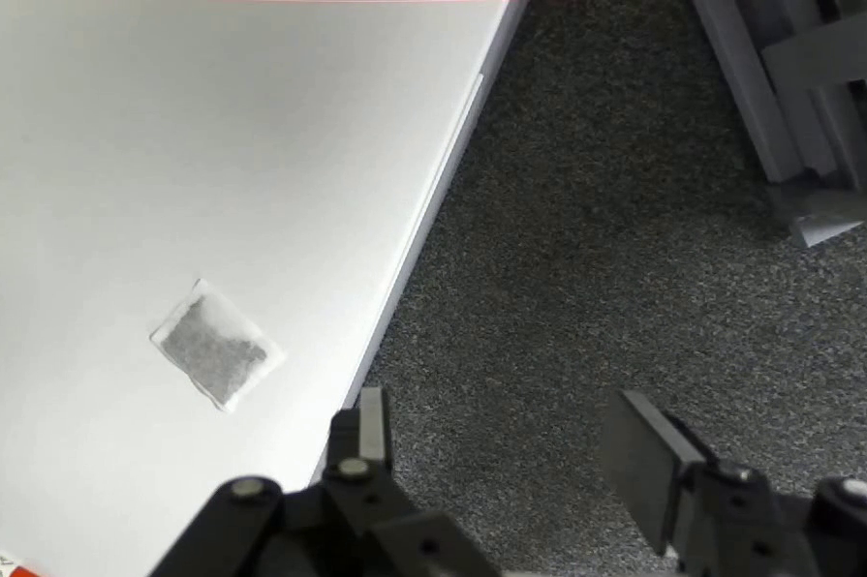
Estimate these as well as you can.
Question: Does the width of the tea bag at 216,350 exceed 0.1 m? Answer yes or no.
Answer: No.

Question: Compute the norm of the vector from the tea bag at 216,350 to the white counter at 145,183.
Answer: 0.121 m.

